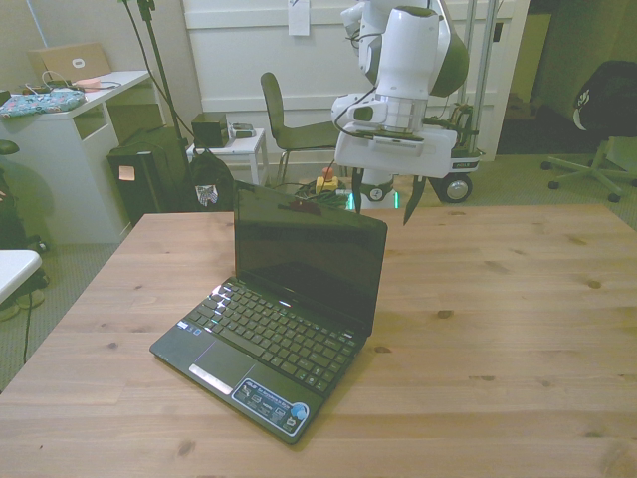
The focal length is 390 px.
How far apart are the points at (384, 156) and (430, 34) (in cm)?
19.5
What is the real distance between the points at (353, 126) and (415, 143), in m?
0.11
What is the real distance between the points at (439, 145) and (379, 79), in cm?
15.1
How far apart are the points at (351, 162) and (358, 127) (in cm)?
6.2
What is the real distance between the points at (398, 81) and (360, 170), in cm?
16.1
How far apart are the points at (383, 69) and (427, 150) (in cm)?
15.2
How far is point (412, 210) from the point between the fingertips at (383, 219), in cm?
5.7
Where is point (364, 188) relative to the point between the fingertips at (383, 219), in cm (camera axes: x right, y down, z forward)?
-4.0, -5.5, -3.0
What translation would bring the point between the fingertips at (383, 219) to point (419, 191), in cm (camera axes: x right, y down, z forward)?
5.7, -4.8, -4.2
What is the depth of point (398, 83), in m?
0.60
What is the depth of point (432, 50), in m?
0.58
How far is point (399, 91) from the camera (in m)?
0.60
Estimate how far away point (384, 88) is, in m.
0.62
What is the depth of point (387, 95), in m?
0.62
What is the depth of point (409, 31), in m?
0.57
